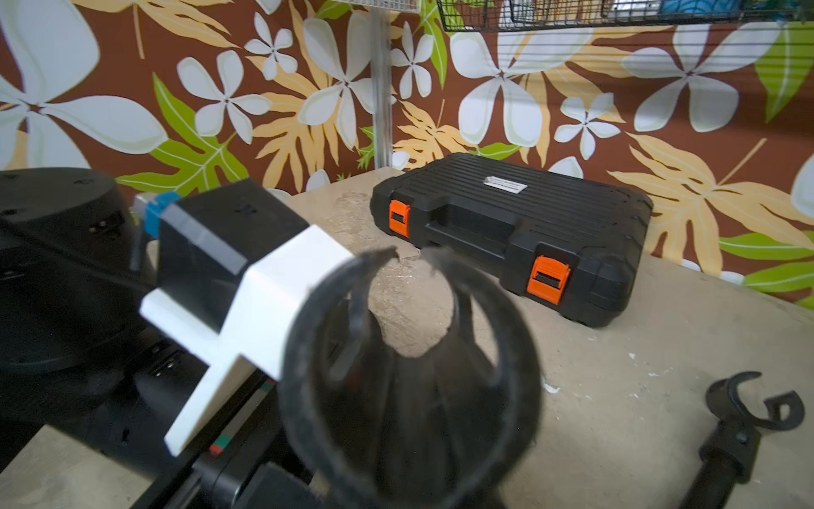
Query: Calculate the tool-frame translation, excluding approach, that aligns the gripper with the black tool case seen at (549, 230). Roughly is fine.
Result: 17 cm to the right; 4 cm down
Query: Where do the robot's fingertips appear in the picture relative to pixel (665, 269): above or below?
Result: below
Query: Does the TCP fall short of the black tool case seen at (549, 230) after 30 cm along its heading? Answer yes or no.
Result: no
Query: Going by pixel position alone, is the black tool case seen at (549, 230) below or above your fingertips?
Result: above
